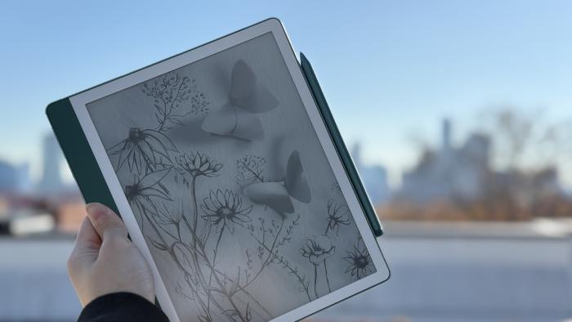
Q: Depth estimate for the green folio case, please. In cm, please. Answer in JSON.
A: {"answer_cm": 71.8}
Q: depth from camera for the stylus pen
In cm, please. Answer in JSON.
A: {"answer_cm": 73.0}
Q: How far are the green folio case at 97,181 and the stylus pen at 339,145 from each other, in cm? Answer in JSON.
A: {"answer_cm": 19.7}
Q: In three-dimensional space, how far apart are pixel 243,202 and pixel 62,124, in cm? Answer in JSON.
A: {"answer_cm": 15.8}
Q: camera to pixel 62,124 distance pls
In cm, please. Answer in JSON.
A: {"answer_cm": 72.3}
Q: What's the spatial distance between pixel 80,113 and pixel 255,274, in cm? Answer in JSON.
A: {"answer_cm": 19.2}
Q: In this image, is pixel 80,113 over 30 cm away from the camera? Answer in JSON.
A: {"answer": true}
